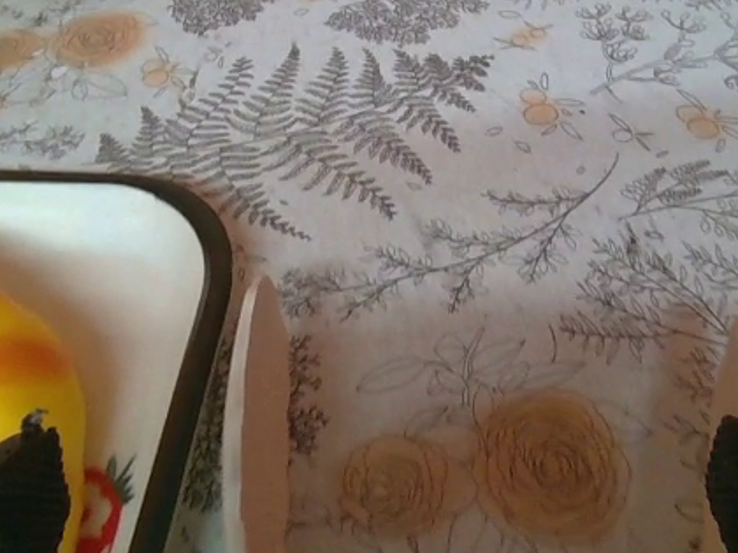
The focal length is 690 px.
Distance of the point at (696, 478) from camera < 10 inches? yep
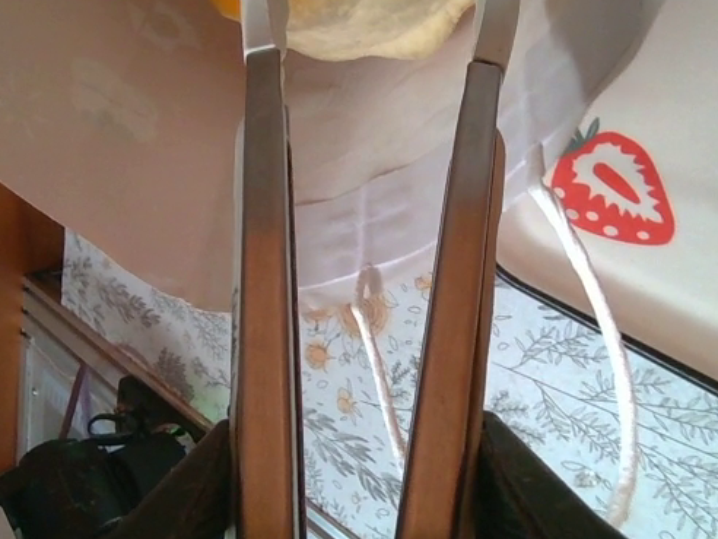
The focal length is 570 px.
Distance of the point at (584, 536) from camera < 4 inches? yep
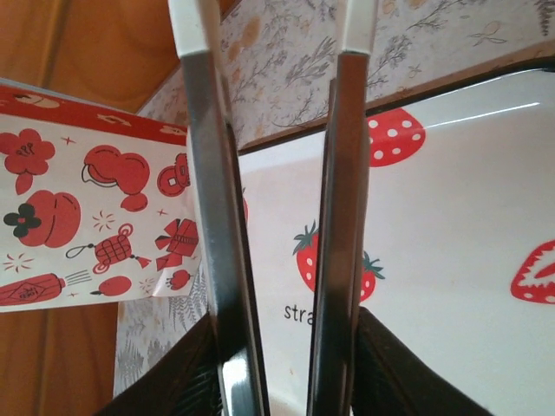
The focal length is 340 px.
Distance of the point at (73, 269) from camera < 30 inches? yep
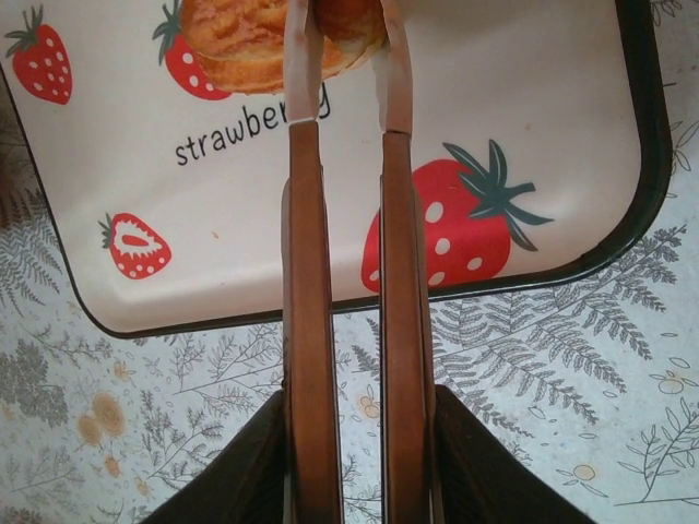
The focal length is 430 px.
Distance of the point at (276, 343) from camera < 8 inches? nope
